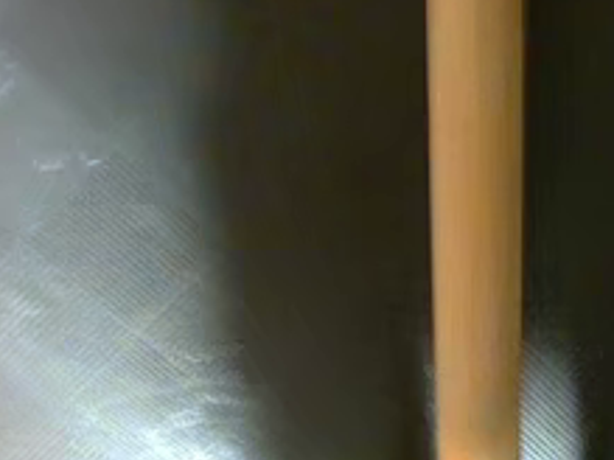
In the real scene, the spot at column 326, row 136 and the spot at column 581, row 366 are separated by 3 centimetres, point to point.
In camera coordinates, the spot at column 581, row 366 has a depth of 8 centimetres.
The camera is separated from the spot at column 548, row 37 by 7 centimetres.
The actual distance between the spot at column 259, row 60 and the spot at column 475, row 127 is close to 2 centimetres.
From the viewpoint of this photo, the spot at column 149, row 239 is 8 centimetres away.
The depth at the spot at column 326, row 136 is 7 centimetres.
Seen from the camera, the spot at column 259, row 60 lies at a depth of 7 centimetres.
